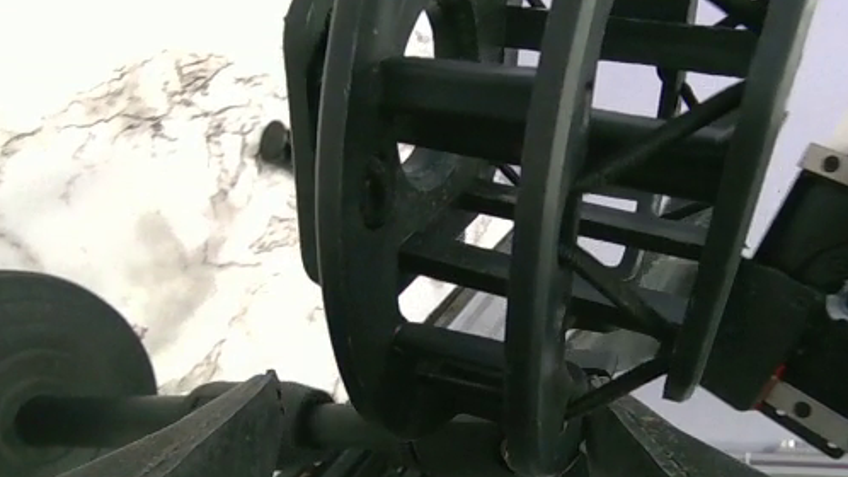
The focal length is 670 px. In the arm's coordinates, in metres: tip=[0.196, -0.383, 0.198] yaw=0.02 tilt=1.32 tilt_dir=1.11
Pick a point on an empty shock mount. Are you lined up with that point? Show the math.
Empty shock mount: pixel (549, 149)
Going straight down, the gripper lands at: (113, 400)
Error right in the picture ≈ -0.060 m, ignoring height (the point only appears right of the landing spot because of the viewpoint)
Error up in the picture ≈ 0.024 m
Picture right, in the arm's axes = (cos(yaw), sin(yaw)) = (cos(0.02), sin(0.02)) = (1.000, 0.020)
Picture up, in the arm's axes = (-sin(yaw), cos(yaw)) = (-0.020, 1.000)
Move = error right × picture right + error up × picture up = -0.060 × (1.000, 0.020) + 0.024 × (-0.020, 1.000) = (-0.060, 0.023) m
Goal = tip + move = (0.196, -0.383) + (-0.060, 0.023) = (0.136, -0.360) m
Distance to move = √((-0.060)² + 0.023²) = 0.064 m
Lined up (within 0.02 m)? 0.064 ≥ 0.02, so no
